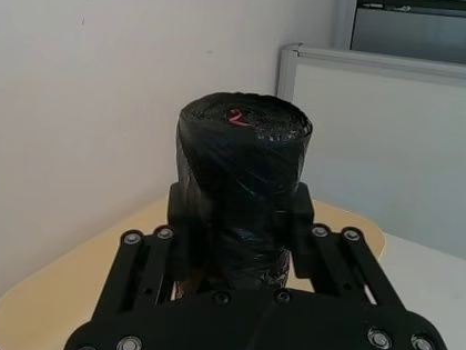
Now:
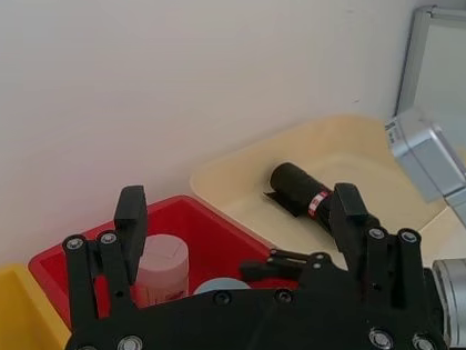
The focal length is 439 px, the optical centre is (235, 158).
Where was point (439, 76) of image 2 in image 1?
[311, 118]
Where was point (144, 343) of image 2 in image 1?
on the gripper
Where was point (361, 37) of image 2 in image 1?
[225, 79]
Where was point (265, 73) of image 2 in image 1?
[106, 133]
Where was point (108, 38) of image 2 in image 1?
out of view
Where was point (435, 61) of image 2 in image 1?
[305, 103]
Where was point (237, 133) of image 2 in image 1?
[73, 214]
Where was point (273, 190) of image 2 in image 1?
hidden
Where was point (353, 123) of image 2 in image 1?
hidden
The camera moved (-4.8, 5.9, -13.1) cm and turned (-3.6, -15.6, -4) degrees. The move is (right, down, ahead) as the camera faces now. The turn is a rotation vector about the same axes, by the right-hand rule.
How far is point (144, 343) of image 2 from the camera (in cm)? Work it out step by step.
Match in image 1: it moves with the camera, so can't triangulate
Depth by eye ≈ 11.2 cm
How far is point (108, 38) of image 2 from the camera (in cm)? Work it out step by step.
Match in image 1: out of view, so can't triangulate
Depth by eye ≈ 45.0 cm
